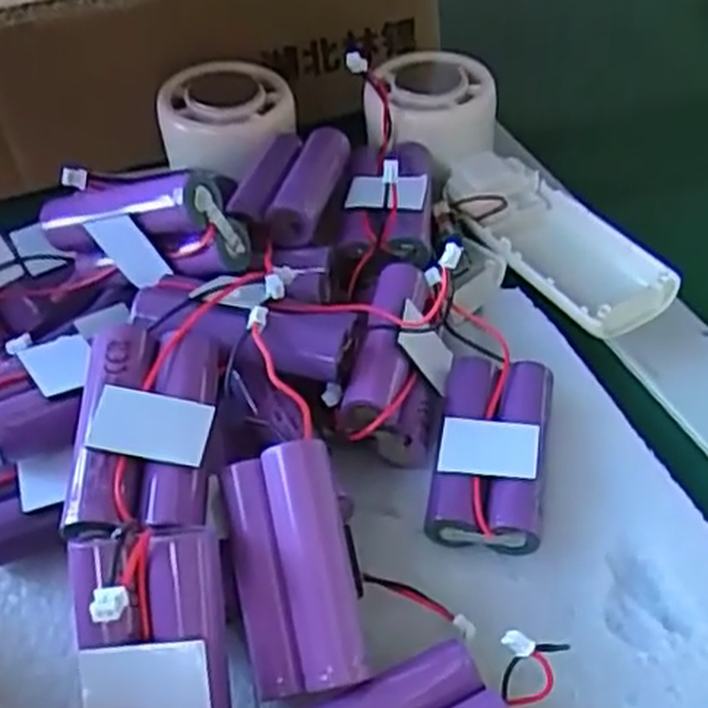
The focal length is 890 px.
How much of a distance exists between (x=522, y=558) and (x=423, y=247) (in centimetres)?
12.8

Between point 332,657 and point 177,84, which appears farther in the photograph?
point 177,84

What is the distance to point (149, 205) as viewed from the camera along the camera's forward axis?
0.299 metres

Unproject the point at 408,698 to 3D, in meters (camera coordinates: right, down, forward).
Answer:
(0.014, 0.090, 0.225)

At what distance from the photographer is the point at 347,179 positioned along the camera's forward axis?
1.226ft

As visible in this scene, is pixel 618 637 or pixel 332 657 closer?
pixel 332 657

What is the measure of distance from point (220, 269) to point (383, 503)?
0.313 feet

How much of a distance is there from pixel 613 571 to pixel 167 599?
0.133 metres

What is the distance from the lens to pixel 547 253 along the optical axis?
14.68 inches

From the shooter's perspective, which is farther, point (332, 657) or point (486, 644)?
point (486, 644)

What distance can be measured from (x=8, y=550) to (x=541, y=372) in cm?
17.7

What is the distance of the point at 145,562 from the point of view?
0.221m

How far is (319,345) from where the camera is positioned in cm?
27.8

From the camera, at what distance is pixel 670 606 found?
0.252 meters

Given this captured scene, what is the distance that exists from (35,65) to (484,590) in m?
0.261

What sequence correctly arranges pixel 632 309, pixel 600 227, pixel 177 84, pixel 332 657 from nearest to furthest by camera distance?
pixel 332 657
pixel 632 309
pixel 600 227
pixel 177 84

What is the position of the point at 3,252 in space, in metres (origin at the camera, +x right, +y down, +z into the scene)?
(-0.121, -0.034, 0.331)

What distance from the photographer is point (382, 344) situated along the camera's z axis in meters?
0.290

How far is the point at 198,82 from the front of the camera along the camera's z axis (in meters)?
0.403

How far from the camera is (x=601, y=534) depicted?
0.892 ft

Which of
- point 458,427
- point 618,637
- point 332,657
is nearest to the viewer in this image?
point 332,657

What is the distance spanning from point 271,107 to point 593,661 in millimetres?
268

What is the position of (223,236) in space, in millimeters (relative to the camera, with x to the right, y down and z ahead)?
(-42, -38, 304)
